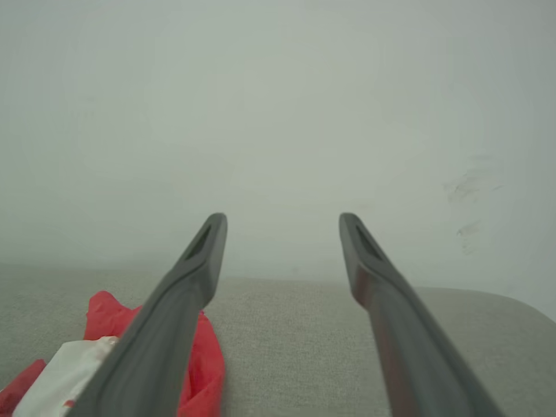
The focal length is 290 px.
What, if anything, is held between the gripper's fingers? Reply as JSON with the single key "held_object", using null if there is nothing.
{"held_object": null}

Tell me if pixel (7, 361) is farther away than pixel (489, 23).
Nope

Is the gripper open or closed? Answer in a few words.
Open, fingers apart

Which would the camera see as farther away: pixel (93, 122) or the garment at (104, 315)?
Pixel (93, 122), by depth.

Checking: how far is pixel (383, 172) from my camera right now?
Maybe 55.0 centimetres.

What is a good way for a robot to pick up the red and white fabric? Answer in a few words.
Pinch a raised fold and lift

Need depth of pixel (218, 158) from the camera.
Its depth is about 56.8 centimetres.

